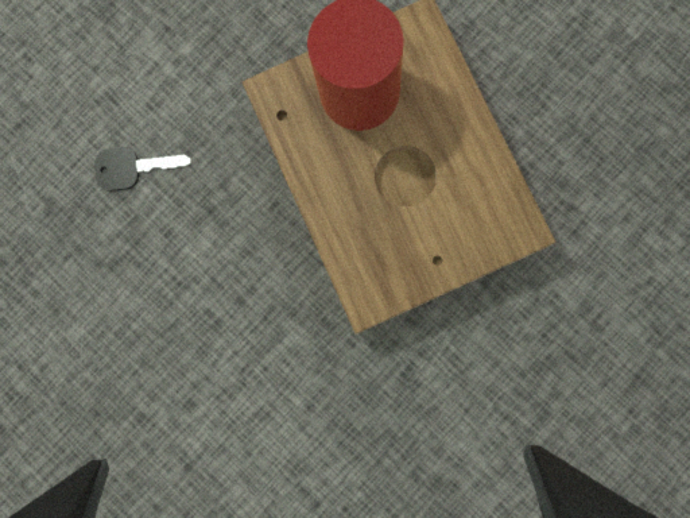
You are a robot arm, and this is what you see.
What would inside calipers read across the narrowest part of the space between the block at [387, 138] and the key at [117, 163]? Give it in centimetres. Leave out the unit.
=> 4
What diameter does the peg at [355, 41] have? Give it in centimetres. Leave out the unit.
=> 4
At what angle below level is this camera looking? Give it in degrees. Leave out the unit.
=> 83
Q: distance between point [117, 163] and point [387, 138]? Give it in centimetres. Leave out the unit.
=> 15
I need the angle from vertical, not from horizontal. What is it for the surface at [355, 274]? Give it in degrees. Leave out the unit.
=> 90
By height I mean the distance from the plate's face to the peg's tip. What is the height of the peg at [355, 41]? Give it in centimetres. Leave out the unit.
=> 6
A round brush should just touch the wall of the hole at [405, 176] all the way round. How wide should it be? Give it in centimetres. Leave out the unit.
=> 3
